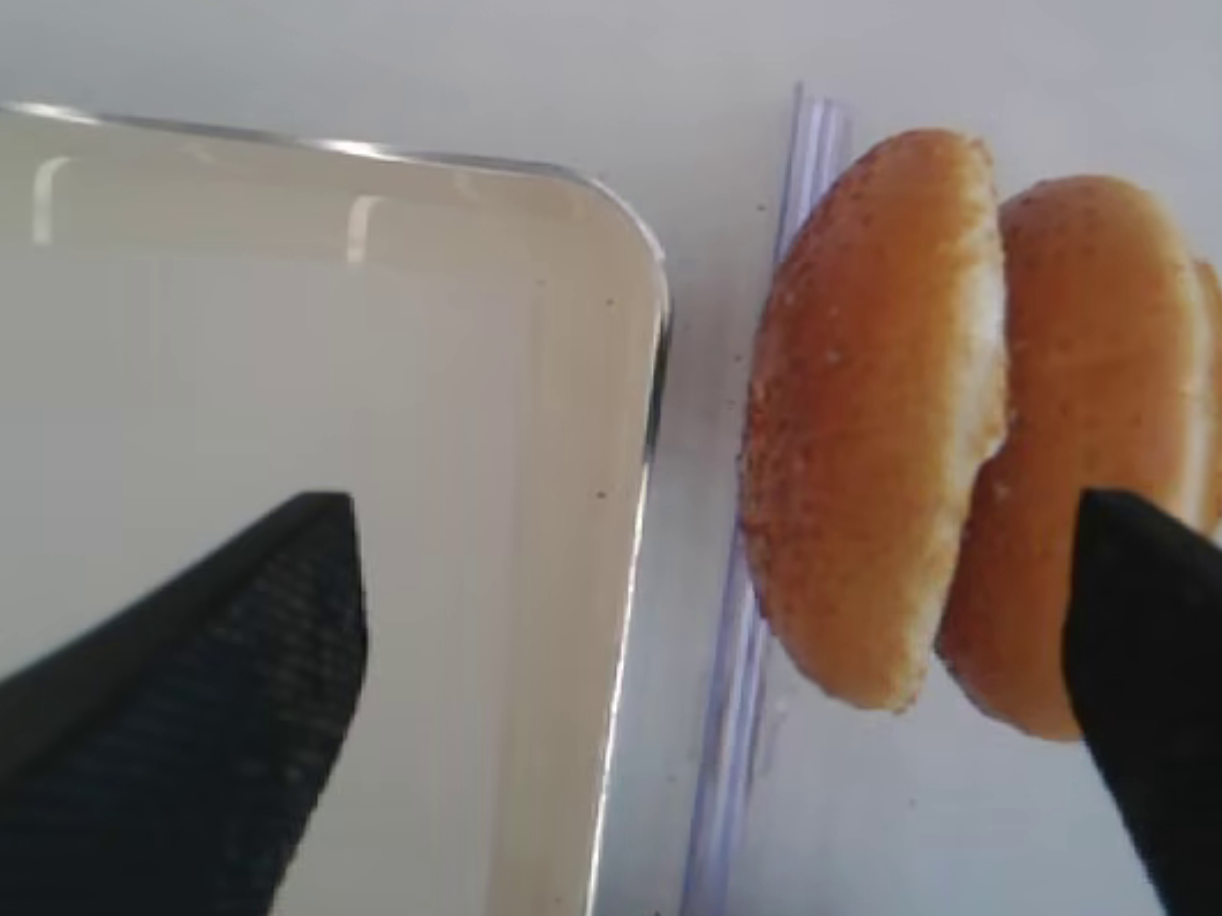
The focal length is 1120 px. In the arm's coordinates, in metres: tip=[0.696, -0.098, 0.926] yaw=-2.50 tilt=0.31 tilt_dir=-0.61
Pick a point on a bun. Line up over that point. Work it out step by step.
Bun: pixel (877, 392)
Going straight down, the gripper lands at: (744, 474)
Offset right in the picture ≈ 0.019 m
Offset up in the picture ≈ 0.016 m
Picture right, in the arm's axes = (cos(yaw), sin(yaw)) = (cos(-2.50), sin(-2.50)) = (-0.801, -0.598)
Picture up, in the arm's axes = (-sin(yaw), cos(yaw)) = (0.598, -0.801)
Move = offset right * picture right + offset up * picture up = 0.019 * (-0.801, -0.598) + 0.016 * (0.598, -0.801) = (-0.006, -0.024) m
New position = tip + move = (0.696, -0.098) + (-0.006, -0.024) = (0.690, -0.122) m
Length of the move = sqrt((-0.006)^2 + (-0.024)^2) = 0.025 m
Lined up before moving (within 0.02 m)? 0.025 >= 0.02, so no
